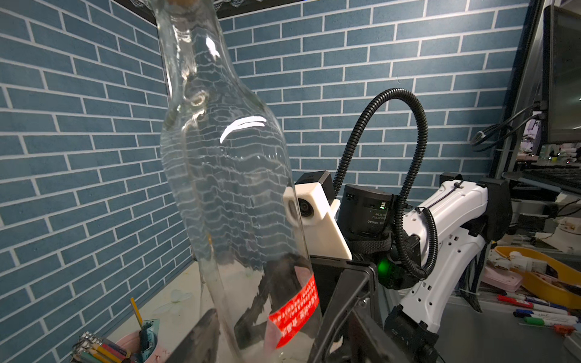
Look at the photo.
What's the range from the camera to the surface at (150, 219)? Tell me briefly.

About 714 mm from the camera.

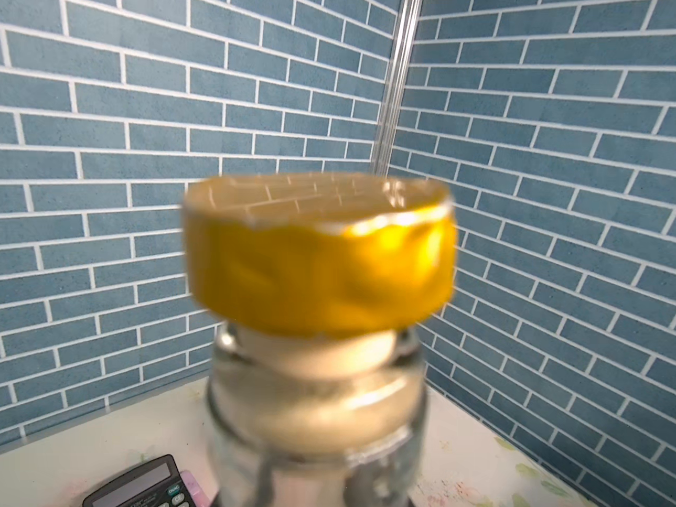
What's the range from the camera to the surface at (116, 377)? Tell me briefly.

About 604 mm from the camera.

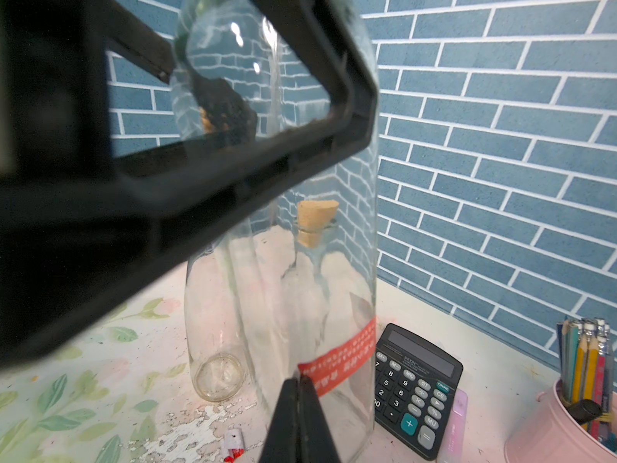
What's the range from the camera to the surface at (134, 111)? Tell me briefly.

About 502 mm from the camera.

